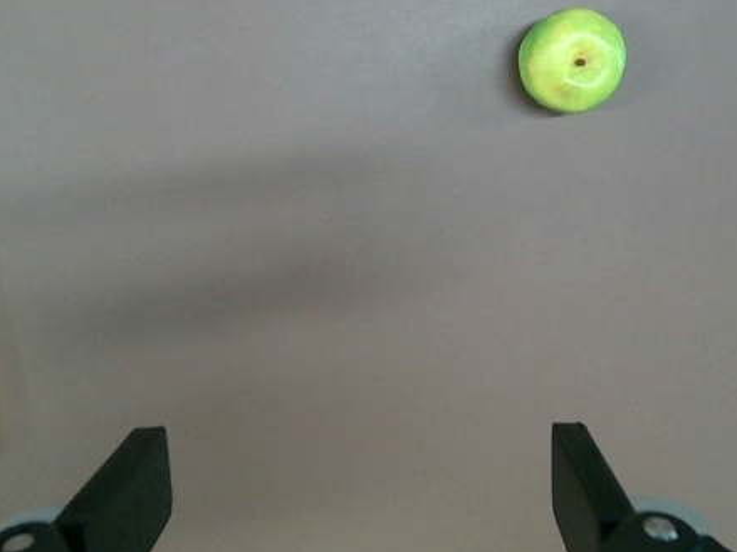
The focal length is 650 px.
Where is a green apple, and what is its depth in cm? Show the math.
Position in the image: (573, 54)
Endpoints: (519, 60), (625, 60)
Span in the image = 625 - 519 = 106 px
Physical span ≈ 8.0 cm
Depth = focal length * physical span / span in the image = 650 * 8.0 / 106 = 49.1 cm
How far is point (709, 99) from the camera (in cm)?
56.9
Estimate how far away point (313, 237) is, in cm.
57.0
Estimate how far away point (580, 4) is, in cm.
54.7
